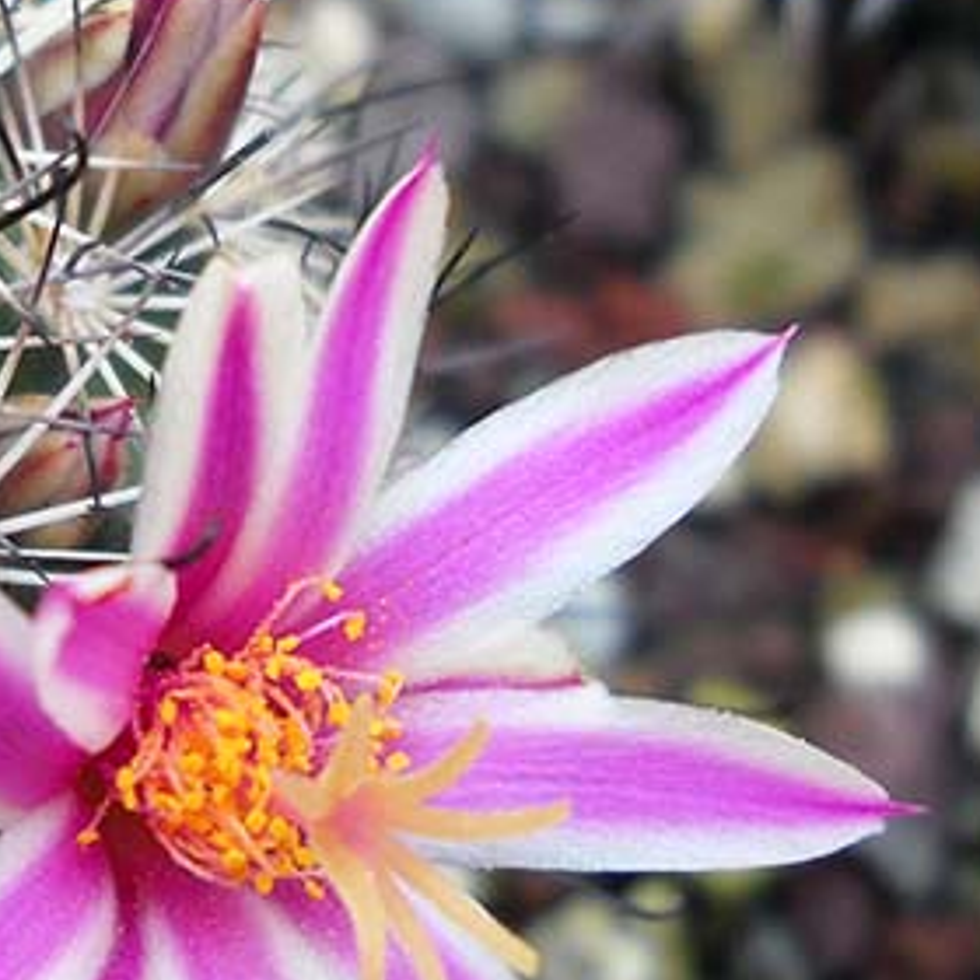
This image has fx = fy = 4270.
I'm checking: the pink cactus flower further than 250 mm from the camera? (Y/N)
N

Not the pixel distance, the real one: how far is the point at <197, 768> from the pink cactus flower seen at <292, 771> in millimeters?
3 mm

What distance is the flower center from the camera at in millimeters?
123 mm

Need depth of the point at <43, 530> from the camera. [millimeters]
135 mm

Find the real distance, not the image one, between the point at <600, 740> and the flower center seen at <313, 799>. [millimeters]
10 mm

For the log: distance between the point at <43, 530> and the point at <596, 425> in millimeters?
18 mm

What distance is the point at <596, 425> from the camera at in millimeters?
128 mm

